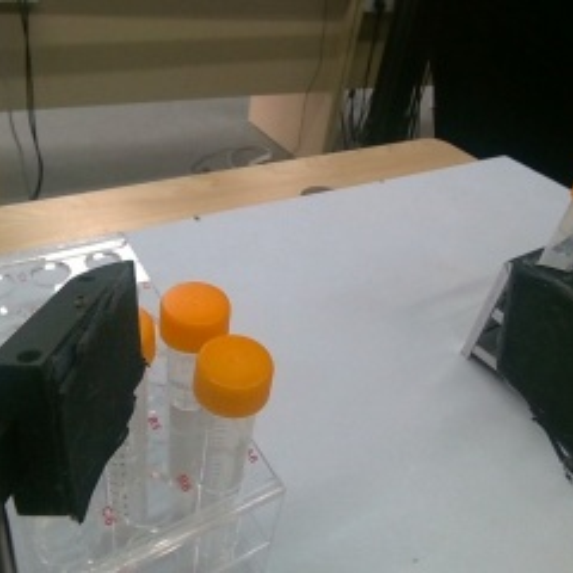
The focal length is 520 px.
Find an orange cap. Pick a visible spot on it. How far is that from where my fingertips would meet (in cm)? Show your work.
Where the fingertips would meet: pixel (311, 320), depth: about 11.4 cm
Orange cap: pixel (235, 373), depth: about 13.4 cm
Forward = object depth - fingertip depth = 13.4 - 11.4 = 2.0 cm
Right of the fingertips: about -1.8 cm
Down from the fingertips: about 1.5 cm
Distance = sqrt(forward^2 + right^2 + down^2) = sqrt(2.0^2 + (-1.8)^2 + 1.5^2) = 3.1 cm
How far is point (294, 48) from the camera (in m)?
1.64
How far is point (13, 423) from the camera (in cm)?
6.5
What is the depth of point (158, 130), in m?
2.20
